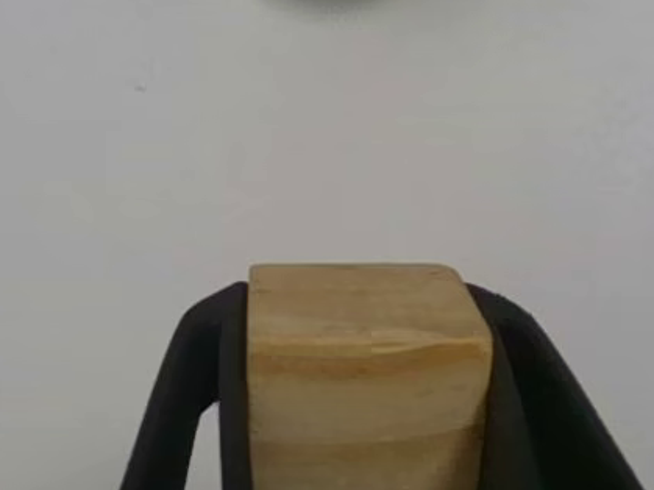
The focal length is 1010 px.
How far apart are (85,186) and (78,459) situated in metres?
0.083

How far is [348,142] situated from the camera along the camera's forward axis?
0.975ft

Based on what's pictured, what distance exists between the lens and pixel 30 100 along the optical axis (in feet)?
1.027

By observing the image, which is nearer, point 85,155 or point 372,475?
point 372,475

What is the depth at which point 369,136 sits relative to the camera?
0.297 metres

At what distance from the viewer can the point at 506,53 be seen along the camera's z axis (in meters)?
0.294

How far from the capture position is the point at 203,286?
0.298 metres

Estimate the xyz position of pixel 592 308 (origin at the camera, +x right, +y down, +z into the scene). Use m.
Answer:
(0.073, 0.018, 0.283)

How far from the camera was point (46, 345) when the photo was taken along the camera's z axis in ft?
0.995

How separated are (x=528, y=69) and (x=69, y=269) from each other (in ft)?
0.482

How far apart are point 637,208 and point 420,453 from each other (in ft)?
0.638

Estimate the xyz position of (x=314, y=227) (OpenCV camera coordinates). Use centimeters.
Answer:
(-0.4, -0.5, 29.6)

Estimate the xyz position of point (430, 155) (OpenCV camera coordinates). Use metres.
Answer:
(0.029, -0.025, 0.294)

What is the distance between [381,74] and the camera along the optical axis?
0.298 meters

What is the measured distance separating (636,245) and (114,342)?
152 mm

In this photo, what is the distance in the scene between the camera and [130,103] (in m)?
0.308

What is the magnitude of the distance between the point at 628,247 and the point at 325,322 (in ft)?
0.641

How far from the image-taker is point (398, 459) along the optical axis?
0.353 ft

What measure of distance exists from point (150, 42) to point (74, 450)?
0.126 meters
